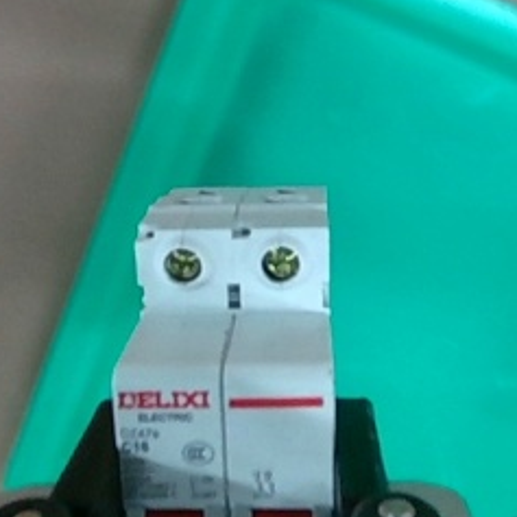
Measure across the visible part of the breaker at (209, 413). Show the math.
Actual span ≈ 3.6 cm
Opposite edges: (114, 415), (334, 411)
Apparent span = sqrt((334 - 114)^2 + (415 - 411)^2) = 220 px
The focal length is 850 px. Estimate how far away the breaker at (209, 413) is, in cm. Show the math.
Distance = focal length * actual span / apparent span = 850 * 3.6 / 220 = 13.9 cm
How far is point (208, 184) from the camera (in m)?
0.309
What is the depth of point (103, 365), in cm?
30.7
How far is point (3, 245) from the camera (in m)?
0.318
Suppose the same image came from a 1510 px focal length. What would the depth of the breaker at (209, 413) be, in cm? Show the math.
Distance = focal length * actual span / apparent span = 1510 * 3.6 / 220 = 24.7 cm
